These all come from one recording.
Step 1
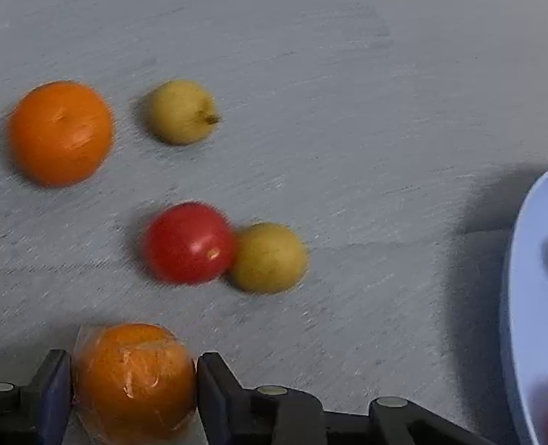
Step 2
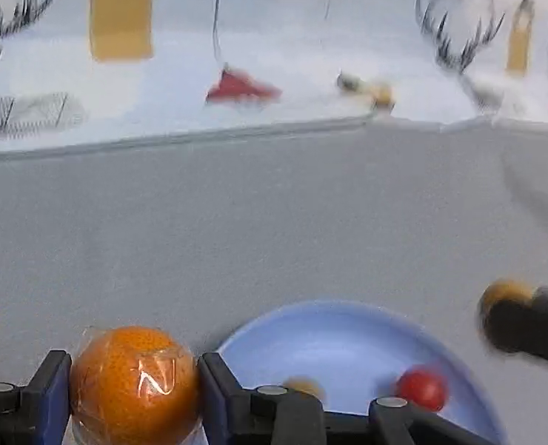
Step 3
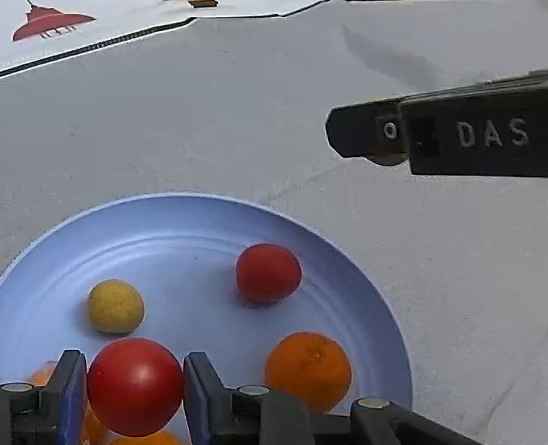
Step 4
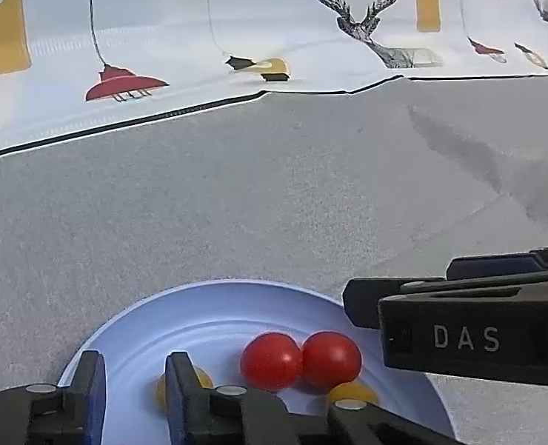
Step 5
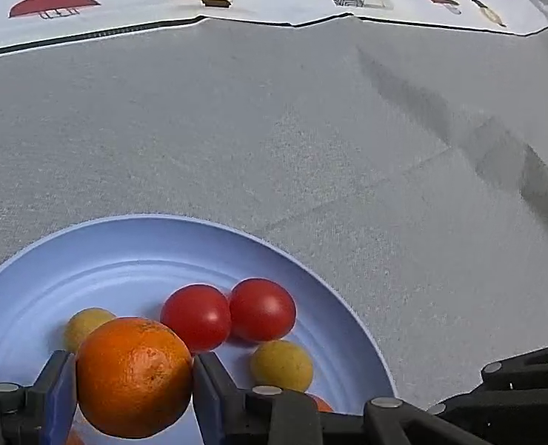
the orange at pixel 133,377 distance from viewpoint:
14 centimeters
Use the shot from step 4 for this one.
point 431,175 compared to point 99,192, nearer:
Point 99,192
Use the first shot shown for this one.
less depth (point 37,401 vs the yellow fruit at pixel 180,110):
Point 37,401
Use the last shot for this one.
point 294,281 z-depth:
28 centimeters
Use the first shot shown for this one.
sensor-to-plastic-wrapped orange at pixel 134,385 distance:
12 centimeters
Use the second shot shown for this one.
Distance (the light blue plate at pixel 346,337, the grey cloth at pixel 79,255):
17 centimeters
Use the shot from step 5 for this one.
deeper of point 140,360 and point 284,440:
Point 140,360
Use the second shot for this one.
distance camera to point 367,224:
44 centimeters
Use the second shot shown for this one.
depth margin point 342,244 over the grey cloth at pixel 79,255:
8 centimeters
